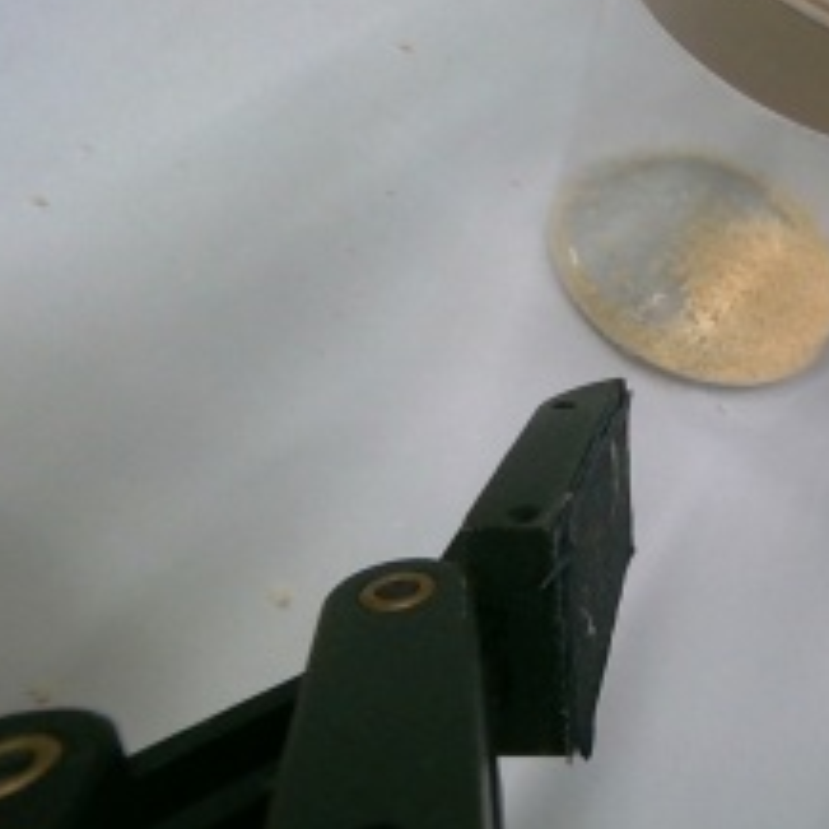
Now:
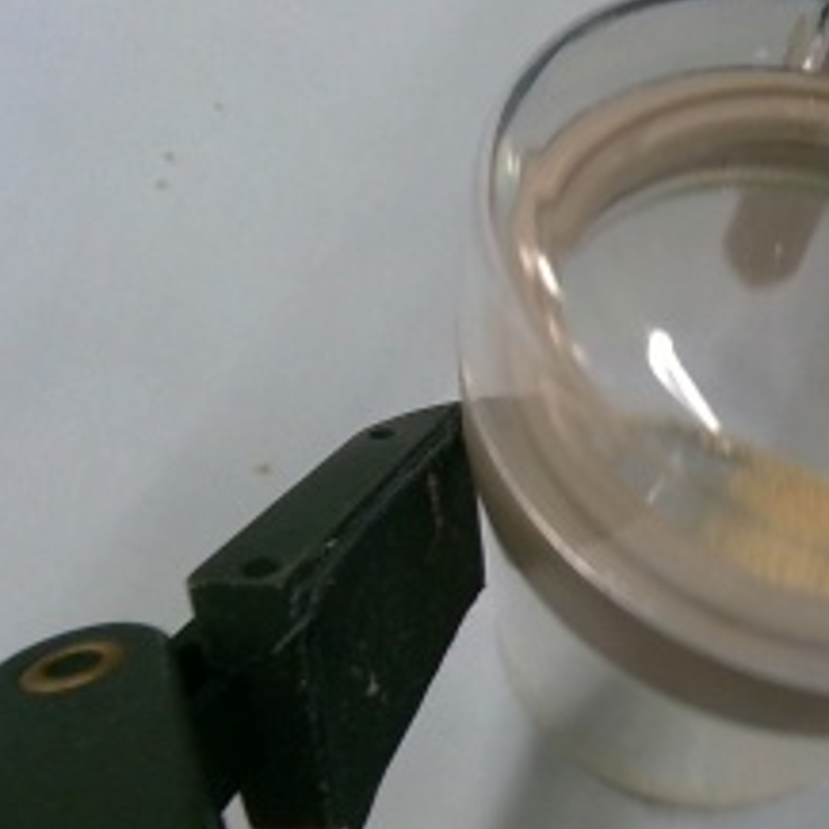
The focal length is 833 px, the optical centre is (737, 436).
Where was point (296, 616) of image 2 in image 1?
on the gripper
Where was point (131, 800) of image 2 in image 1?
on the gripper
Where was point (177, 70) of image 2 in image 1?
out of view
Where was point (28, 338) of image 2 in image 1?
out of view
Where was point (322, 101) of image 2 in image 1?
out of view
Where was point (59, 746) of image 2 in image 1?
on the gripper
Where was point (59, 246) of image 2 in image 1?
out of view
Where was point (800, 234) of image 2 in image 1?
out of view
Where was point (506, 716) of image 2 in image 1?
[556, 238]
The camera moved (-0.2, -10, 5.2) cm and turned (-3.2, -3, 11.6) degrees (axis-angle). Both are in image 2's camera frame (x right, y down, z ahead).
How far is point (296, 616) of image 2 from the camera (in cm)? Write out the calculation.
Match in image 1: it moves with the camera, so can't triangulate
Depth by eye ~ 6.4 cm
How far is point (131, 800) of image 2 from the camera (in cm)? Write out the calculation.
Match in image 1: it moves with the camera, so can't triangulate
Depth by eye ~ 5.0 cm
